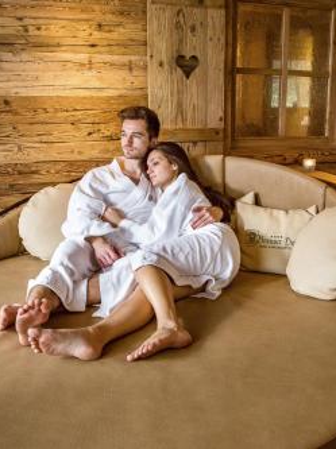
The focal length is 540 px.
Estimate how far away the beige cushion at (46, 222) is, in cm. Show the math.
Edges: (60, 183), (43, 260)
Real size ≈ 36.7 cm
Size in pixels = √((60 - 43)² + (260 - 183)²) = 79 px
Depth = focal length × real size / size in pixels = 540 × 36.7 / 79 = 250.9 cm
